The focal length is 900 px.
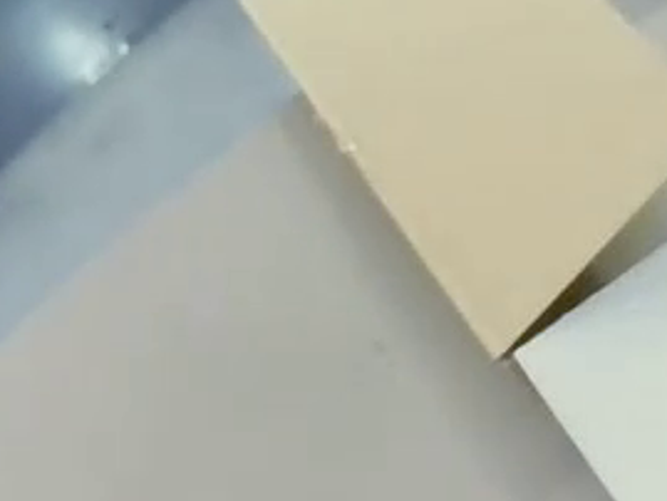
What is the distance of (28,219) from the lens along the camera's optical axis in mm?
1863

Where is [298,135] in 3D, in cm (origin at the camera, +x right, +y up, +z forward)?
(-2.2, 7.0, 54.8)

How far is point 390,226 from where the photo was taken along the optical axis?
49.9 cm

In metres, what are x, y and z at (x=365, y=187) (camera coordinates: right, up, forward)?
(0.018, 0.036, 0.515)

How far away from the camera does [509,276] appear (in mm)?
337

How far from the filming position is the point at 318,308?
1.638 ft

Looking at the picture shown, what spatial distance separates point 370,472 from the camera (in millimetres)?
453

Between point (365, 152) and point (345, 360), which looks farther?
point (345, 360)

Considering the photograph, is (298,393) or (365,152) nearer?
(365,152)

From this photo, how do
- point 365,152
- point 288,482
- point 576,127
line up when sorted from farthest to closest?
point 288,482 > point 365,152 > point 576,127

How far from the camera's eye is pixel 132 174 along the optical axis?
1.772 metres

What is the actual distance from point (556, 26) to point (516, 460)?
8.33 inches

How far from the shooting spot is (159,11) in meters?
1.932

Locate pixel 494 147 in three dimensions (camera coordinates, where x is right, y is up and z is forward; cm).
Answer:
(6.2, 4.1, 34.6)

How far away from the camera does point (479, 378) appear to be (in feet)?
1.464

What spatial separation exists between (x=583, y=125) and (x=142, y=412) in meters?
0.323

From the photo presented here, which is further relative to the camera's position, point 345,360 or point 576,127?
point 345,360

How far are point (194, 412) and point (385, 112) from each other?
220mm

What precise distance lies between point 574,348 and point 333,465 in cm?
18.3

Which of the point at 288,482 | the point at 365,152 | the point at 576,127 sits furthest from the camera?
the point at 288,482

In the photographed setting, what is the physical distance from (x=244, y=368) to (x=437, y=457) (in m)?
0.127

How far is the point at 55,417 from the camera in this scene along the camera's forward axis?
552mm

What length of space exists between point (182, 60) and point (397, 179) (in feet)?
5.061
